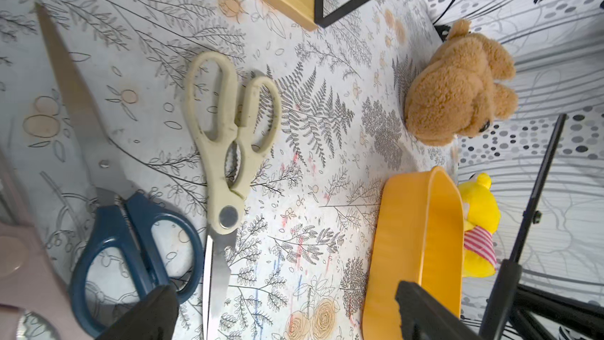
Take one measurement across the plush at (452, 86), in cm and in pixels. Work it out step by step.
Real size ≈ 12.4 cm
Opposite edges: (426, 67), (497, 118)
Size in pixels = √((497 − 426)² + (118 − 67)²) = 87 px
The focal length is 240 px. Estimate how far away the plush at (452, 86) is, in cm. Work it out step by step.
Depth = focal length × real size / size in pixels = 240 × 12.4 / 87 = 34.2 cm
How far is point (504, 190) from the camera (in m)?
0.593
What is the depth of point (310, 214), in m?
0.242
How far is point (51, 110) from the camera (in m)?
0.121
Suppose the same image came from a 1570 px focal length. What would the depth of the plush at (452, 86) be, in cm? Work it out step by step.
Depth = focal length × real size / size in pixels = 1570 × 12.4 / 87 = 223.8 cm
